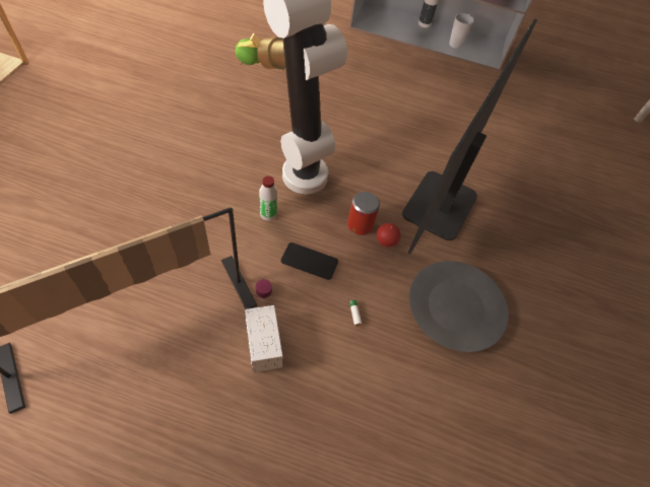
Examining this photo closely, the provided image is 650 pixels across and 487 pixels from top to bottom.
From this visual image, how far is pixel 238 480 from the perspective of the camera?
98.8 centimetres

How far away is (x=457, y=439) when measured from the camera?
107.3 centimetres

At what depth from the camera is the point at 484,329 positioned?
1.221 meters

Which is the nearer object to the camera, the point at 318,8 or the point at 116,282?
the point at 116,282

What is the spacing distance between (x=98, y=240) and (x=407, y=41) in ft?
4.438

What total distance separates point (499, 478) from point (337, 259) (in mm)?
630

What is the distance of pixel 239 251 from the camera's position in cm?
129.0

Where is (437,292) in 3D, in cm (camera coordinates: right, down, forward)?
(29.6, 13.0, 127.2)

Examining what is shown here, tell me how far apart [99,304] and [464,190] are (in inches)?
41.98

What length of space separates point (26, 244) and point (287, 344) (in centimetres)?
72.4

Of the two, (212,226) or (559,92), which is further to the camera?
(559,92)

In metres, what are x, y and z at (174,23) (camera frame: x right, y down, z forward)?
(-0.566, -0.825, 1.810)

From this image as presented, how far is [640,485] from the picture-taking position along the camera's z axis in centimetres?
105.6

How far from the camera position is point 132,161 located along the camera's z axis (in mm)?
1424

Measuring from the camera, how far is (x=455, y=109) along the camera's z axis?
1693mm

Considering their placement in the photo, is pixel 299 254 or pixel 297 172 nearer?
pixel 299 254

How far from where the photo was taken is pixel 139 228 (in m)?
1.299
